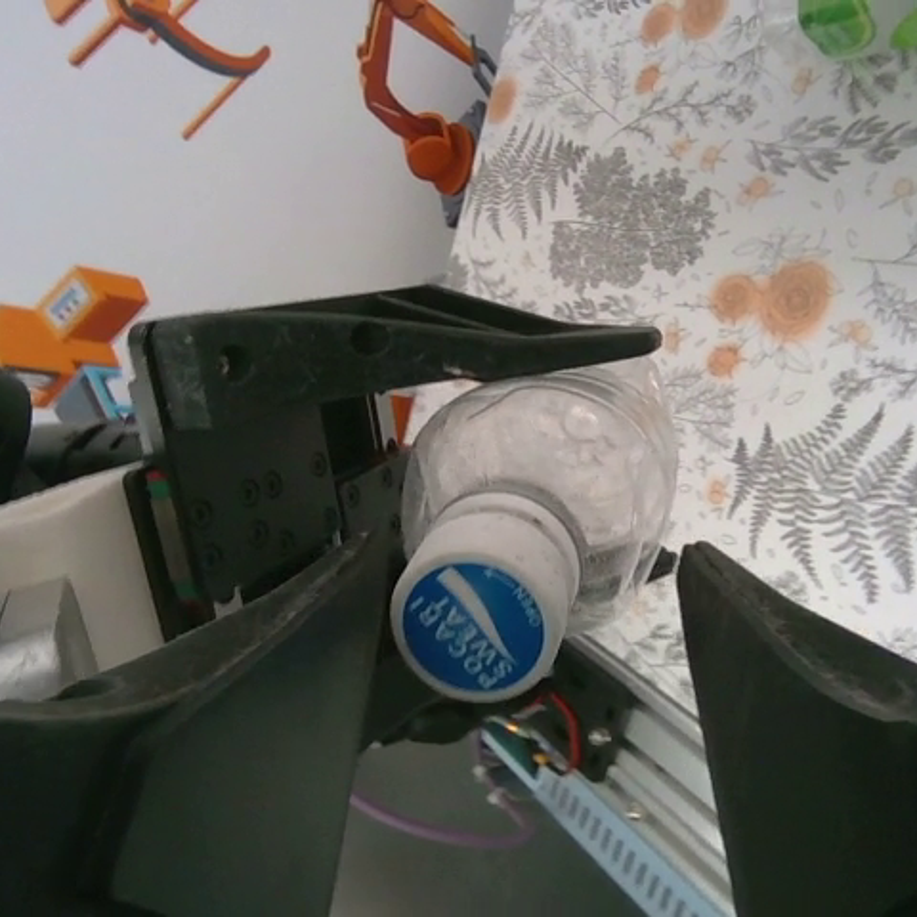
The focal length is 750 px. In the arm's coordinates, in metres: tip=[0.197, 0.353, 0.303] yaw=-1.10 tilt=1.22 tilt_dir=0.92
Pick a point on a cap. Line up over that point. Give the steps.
Cap: pixel (482, 600)
Going straight down, the gripper lands at: (587, 553)
Error right in the picture ≈ 0.016 m (as if seen from straight overhead; perspective puts the point's pixel left of the landing spot)
Error up in the picture ≈ -0.008 m
Picture right, in the arm's axes = (cos(yaw), sin(yaw)) = (cos(-1.10), sin(-1.10)) = (0.454, -0.891)
Picture up, in the arm's axes = (-sin(yaw), cos(yaw)) = (0.891, 0.454)
Move = error right × picture right + error up × picture up = 0.016 × (0.454, -0.891) + (-0.008) × (0.891, 0.454) = (0.000, -0.018) m
New position = tip + move = (0.197, 0.353) + (0.000, -0.018) = (0.197, 0.335) m
Distance to move = √(0.000² + (-0.018)²) = 0.018 m
Lined up before the move (within 0.02 m)? 0.018 < 0.02, so yes
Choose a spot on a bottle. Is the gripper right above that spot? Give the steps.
Bottle: pixel (541, 478)
Going straight down, the gripper lands at: (587, 553)
Error right in the picture ≈ -0.005 m
Error up in the picture ≈ 0.016 m
Picture right, in the arm's axes = (cos(yaw), sin(yaw)) = (cos(-1.10), sin(-1.10)) = (0.454, -0.891)
Picture up, in the arm's axes = (-sin(yaw), cos(yaw)) = (0.891, 0.454)
Move = error right × picture right + error up × picture up = -0.005 × (0.454, -0.891) + 0.016 × (0.891, 0.454) = (0.012, 0.012) m
New position = tip + move = (0.197, 0.353) + (0.012, 0.012) = (0.209, 0.365) m
Distance to move = √(0.012² + 0.012²) = 0.017 m
Lined up (within 0.02 m)? 0.017 < 0.02, so yes
